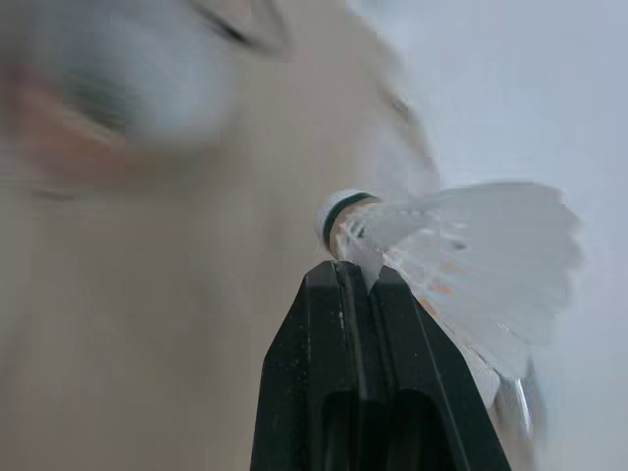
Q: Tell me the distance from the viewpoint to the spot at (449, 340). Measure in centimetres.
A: It's 6.5 cm away.
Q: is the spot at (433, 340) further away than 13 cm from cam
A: no
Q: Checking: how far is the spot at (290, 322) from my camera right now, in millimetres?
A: It's roughly 68 mm from the lens.
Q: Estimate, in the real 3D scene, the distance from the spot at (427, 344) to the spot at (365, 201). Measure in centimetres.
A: It's about 6.3 cm.
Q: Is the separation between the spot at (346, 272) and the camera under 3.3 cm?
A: no
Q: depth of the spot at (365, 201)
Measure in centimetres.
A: 12.0 cm or so.
